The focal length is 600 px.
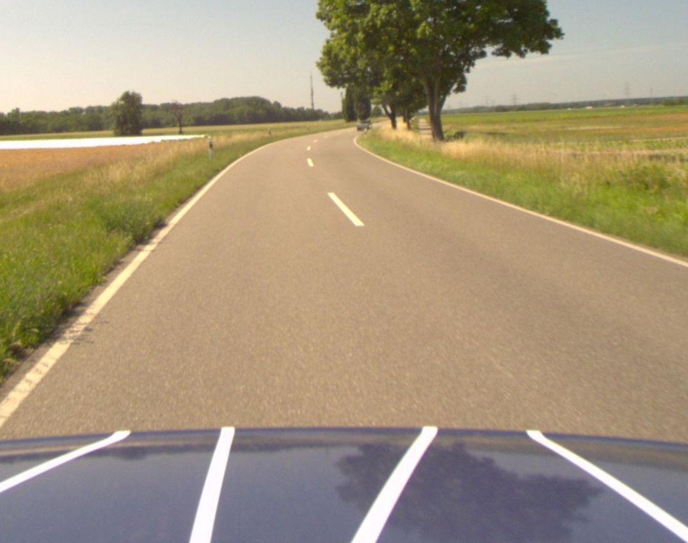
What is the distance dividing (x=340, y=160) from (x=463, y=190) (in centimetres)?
1052

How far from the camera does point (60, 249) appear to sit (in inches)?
279

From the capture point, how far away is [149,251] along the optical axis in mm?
7710

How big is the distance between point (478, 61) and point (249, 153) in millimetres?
11672

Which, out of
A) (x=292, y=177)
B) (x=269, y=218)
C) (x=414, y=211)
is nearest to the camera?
(x=269, y=218)

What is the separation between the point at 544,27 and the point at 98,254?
24.1 metres

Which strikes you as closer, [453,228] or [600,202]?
[453,228]

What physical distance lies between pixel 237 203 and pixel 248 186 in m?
3.12

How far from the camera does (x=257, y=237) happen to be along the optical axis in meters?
8.57

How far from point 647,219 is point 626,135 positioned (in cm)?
4380

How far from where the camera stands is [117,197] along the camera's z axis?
12.9m

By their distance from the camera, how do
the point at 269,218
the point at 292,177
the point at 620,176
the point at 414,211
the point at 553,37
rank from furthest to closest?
the point at 553,37 > the point at 292,177 > the point at 620,176 > the point at 414,211 > the point at 269,218

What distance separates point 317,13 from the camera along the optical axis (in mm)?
27615

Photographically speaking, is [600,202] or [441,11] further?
[441,11]

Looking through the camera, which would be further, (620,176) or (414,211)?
(620,176)

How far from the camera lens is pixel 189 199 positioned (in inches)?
476

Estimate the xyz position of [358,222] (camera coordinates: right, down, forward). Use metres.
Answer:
(0.19, -0.79, 9.90)

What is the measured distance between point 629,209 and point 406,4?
17.9 m

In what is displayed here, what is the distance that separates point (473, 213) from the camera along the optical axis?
1093cm

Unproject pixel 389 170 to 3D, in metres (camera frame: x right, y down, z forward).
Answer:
(1.38, -3.22, 19.47)

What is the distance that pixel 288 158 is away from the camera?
2512cm

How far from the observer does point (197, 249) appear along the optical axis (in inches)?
307

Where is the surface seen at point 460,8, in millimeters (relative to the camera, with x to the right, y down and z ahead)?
(5267, -11776, 26588)
